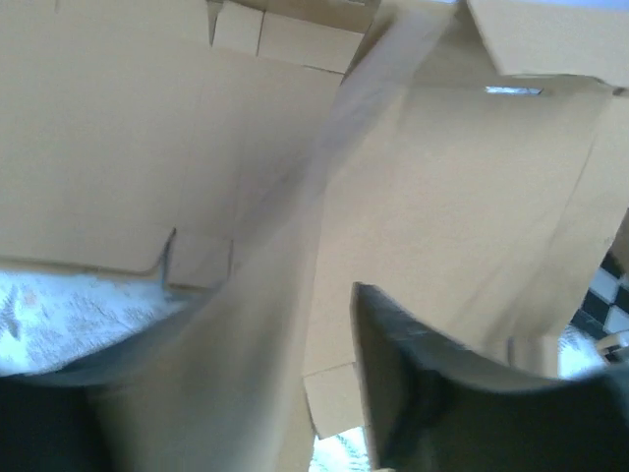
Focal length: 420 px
The depth at the spot at pixel x=85, y=199 is 0.411 metres.
Of the pair the spot at pixel x=194, y=403 and the spot at pixel x=339, y=424, the one farther out is the spot at pixel x=339, y=424.
Of the spot at pixel x=289, y=149 and the spot at pixel x=135, y=416, the more remote from the camera is the spot at pixel x=289, y=149.
The depth of the spot at pixel x=98, y=132 is 0.441 metres.
Looking through the camera, the spot at pixel x=387, y=305 is about 0.119 metres away.
The distance from the spot at pixel x=135, y=416 to the spot at pixel x=85, y=199 is 0.408 metres.
